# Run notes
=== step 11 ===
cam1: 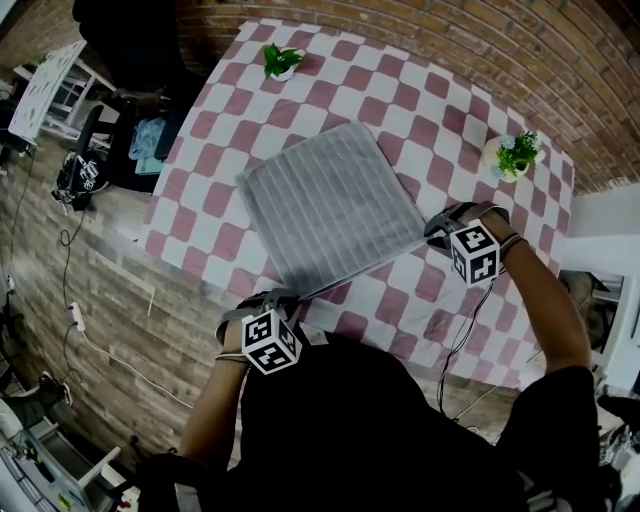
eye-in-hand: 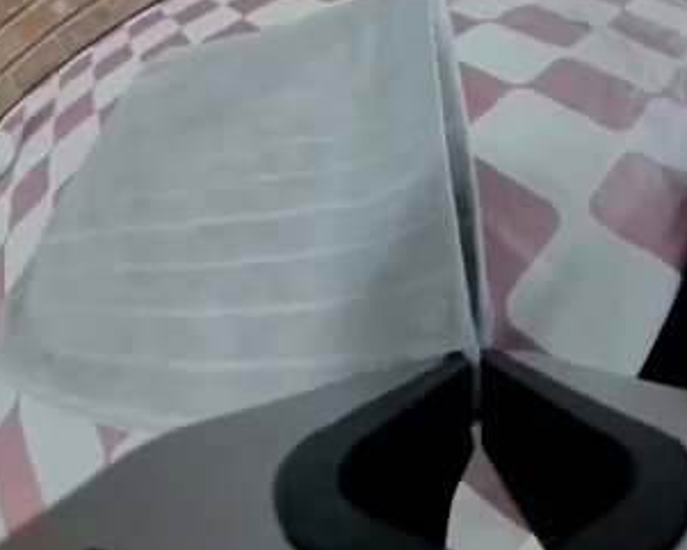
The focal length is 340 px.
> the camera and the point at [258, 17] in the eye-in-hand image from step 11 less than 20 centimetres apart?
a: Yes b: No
b
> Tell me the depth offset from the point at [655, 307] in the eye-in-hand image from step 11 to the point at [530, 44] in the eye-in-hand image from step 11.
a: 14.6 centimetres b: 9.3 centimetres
b
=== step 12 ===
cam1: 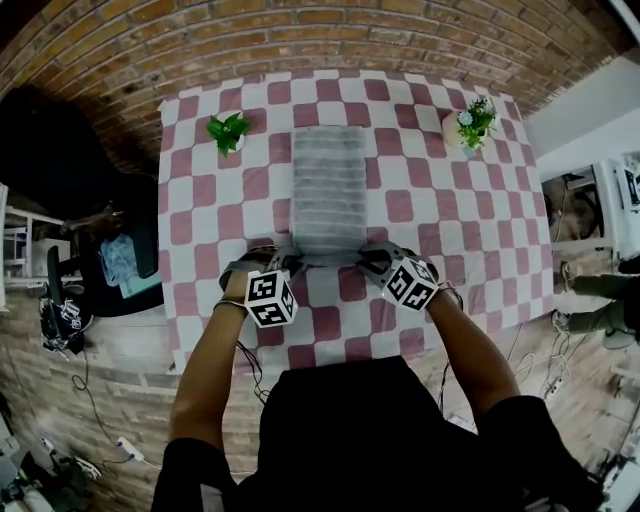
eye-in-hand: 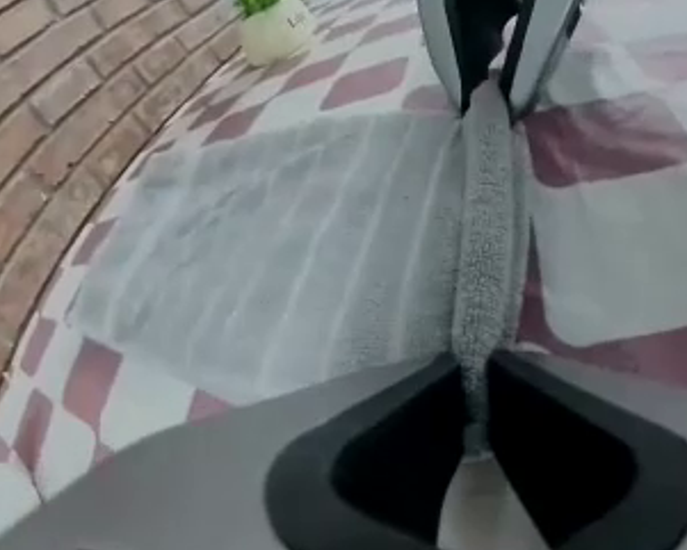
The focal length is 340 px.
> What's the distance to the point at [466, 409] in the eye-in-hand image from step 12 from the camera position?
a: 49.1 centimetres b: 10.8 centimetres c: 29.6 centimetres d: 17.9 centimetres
b
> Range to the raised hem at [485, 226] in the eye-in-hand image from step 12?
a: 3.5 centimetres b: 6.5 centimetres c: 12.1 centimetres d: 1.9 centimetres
c
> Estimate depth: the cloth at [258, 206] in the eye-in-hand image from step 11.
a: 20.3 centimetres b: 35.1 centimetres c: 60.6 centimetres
a
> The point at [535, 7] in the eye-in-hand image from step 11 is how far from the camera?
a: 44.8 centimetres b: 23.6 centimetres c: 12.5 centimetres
b
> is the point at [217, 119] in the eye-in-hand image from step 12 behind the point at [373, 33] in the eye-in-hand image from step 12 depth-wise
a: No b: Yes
b
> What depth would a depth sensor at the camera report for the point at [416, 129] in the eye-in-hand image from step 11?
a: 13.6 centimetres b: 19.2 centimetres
b
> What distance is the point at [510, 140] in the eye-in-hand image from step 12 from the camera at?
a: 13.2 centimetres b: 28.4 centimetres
a
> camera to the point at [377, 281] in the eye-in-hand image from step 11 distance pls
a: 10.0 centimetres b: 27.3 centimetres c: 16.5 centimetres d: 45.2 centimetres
c
